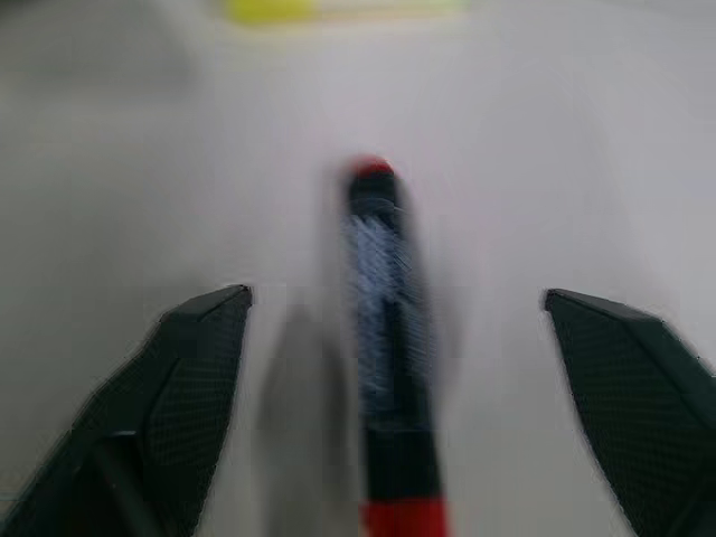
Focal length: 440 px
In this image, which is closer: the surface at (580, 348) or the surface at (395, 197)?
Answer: surface at (580, 348)
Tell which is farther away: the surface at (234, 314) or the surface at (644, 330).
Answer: surface at (234, 314)
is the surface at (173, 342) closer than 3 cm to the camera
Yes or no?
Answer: No
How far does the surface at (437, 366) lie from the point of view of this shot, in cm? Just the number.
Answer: 13.1
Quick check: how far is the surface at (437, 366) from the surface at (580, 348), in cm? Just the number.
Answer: 5.1
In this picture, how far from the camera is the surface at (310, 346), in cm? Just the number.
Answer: 13.3
